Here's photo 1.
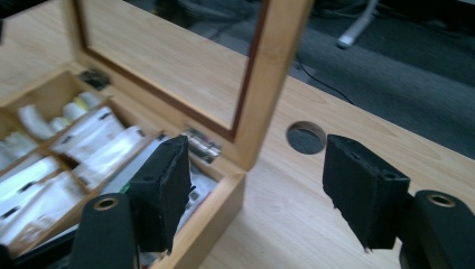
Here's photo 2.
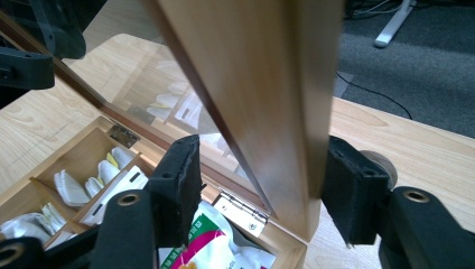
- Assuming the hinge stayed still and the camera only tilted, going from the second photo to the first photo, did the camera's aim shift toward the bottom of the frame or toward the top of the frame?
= toward the bottom of the frame
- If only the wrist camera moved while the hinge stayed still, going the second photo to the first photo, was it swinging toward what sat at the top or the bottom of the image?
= the bottom
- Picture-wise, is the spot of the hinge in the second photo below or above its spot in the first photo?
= below
